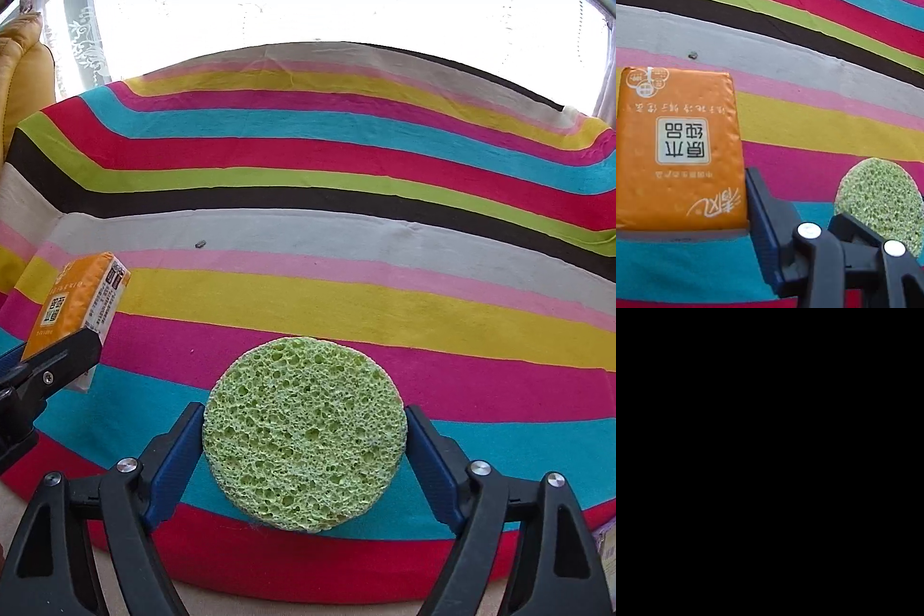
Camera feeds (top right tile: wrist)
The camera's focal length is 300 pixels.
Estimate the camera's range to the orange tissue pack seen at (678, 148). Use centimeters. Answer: 10.6cm
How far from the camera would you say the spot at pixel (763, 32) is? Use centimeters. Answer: 29.1cm
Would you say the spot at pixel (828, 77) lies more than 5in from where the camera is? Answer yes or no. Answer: Yes
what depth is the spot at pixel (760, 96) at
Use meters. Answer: 0.238m
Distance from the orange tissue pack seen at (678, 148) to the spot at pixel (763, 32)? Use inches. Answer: 8.8in
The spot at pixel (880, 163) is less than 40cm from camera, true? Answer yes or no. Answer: Yes
